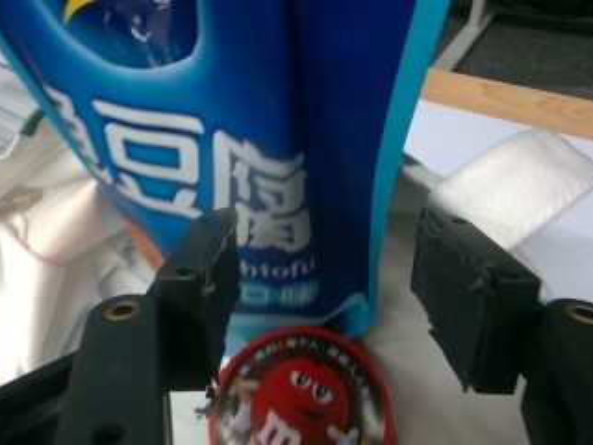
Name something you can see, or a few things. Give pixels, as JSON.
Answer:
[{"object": "blue pouch", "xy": [249, 121]}]

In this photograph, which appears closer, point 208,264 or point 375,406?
point 208,264

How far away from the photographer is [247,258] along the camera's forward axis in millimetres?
131

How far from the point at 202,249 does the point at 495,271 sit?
5.5 cm

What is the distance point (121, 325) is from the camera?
64mm

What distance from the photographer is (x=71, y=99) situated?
0.12m

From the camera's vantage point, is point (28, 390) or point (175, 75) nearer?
point (28, 390)

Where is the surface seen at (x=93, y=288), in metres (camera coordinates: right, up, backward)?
(-0.126, -0.041, -0.247)

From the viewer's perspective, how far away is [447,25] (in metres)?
1.59

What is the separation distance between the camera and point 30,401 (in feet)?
0.20

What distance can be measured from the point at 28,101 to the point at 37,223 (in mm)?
284

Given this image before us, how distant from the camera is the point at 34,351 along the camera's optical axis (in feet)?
0.64

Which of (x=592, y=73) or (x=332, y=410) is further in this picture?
(x=592, y=73)

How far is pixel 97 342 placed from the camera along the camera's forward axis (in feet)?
0.20

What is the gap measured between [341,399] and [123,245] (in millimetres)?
186

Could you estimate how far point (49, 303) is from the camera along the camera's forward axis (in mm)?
206

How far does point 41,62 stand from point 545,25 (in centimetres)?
183.2

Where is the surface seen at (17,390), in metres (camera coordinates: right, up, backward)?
(-0.042, -0.025, -0.059)
